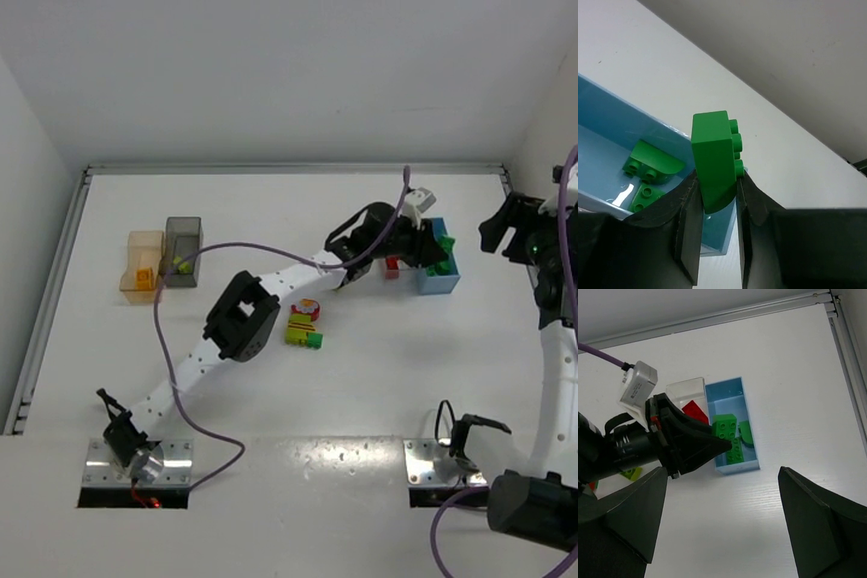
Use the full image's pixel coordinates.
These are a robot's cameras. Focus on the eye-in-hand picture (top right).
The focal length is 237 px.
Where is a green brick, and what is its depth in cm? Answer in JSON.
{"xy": [712, 148], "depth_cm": 11.1}
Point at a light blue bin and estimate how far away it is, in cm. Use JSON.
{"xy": [578, 85], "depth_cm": 17.4}
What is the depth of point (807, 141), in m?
0.398
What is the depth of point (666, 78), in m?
0.298
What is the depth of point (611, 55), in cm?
27.0
